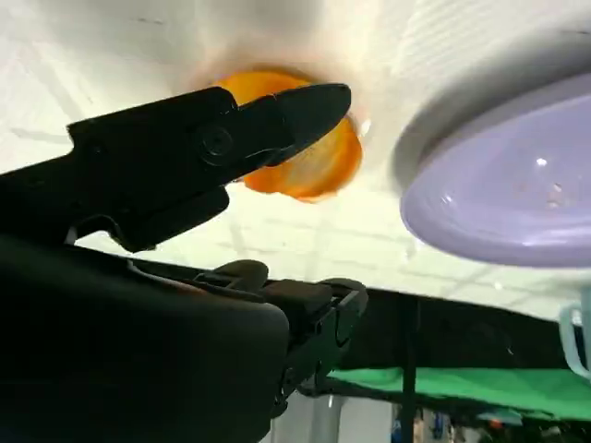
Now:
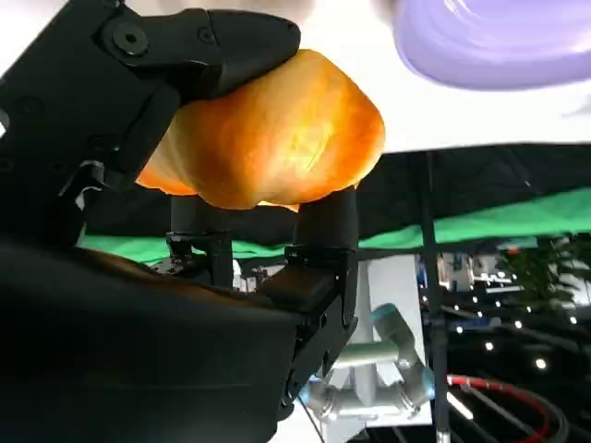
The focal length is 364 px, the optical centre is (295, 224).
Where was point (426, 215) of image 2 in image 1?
[409, 357]
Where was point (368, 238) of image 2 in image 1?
[349, 370]
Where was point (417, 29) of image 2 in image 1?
[415, 203]
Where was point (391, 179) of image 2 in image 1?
[380, 317]
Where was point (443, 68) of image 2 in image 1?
[432, 233]
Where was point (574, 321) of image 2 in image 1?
out of view
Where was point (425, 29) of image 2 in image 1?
[421, 204]
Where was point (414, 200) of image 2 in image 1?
[399, 342]
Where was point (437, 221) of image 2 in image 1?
[419, 369]
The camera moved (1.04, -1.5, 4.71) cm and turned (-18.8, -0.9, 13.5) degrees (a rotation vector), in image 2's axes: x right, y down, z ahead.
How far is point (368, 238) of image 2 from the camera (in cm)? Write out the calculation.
Same point in image 1: (349, 370)
Lens distortion: small
Corrected for the turn = (349, 370) rotated by (18.8, 0.9, -13.5) degrees = (368, 229)
Shift in y = 229 - 238 = -9 px, too small to triangulate
Depth ≈ 72.9 cm
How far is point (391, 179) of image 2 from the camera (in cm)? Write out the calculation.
Same point in image 1: (380, 317)
Lens distortion: small
Corrected for the turn = (380, 317) rotated by (18.8, 0.9, -13.5) degrees = (389, 174)
Shift in y = 174 - 179 = -5 px, too small to triangulate
Depth ≈ 72.4 cm
